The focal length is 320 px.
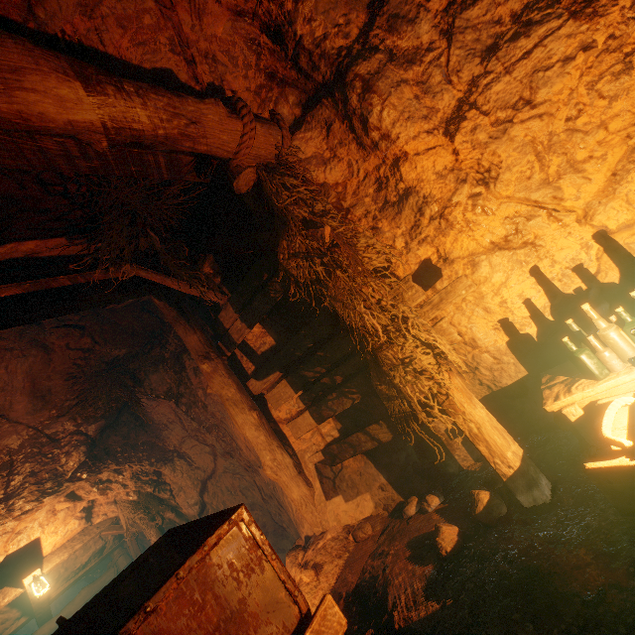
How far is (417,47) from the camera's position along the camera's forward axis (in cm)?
243

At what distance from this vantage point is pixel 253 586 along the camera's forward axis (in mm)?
1692

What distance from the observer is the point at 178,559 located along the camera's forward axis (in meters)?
2.68

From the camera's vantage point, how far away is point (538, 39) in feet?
7.01

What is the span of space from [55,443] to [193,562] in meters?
5.75

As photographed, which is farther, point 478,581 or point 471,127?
point 471,127

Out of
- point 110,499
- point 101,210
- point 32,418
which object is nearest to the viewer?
point 101,210

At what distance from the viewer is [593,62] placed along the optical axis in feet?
6.74

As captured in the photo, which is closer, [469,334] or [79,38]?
[79,38]

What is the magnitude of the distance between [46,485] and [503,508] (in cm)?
748

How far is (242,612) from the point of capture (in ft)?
5.27

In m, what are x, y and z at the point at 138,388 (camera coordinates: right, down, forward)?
(-3.38, 1.34, 6.00)

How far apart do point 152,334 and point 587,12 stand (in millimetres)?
6608

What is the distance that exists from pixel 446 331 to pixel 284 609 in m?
2.26

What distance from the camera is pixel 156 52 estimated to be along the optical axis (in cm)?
228

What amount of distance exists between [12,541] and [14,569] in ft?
3.39

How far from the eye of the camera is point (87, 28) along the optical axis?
2025mm

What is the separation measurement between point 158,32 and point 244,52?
2.21ft

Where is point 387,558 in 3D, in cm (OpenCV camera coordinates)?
(70, 240, 316)

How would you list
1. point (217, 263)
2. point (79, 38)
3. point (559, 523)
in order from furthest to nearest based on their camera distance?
point (217, 263)
point (559, 523)
point (79, 38)

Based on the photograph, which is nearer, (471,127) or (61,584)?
(471,127)

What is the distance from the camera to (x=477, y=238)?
2682 mm

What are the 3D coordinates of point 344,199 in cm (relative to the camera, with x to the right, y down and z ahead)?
(26, -114, 308)
